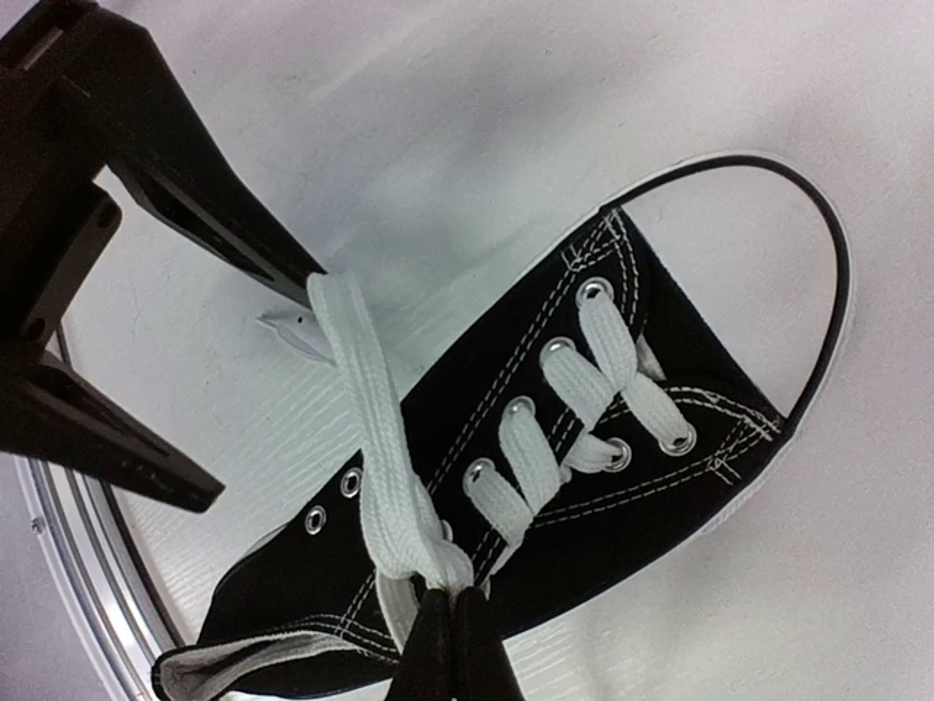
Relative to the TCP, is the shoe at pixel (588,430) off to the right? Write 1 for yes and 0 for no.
1
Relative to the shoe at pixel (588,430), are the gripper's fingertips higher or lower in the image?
Lower.
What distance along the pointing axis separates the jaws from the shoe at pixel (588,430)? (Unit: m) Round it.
0.03 m.
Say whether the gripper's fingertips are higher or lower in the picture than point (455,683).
Higher.
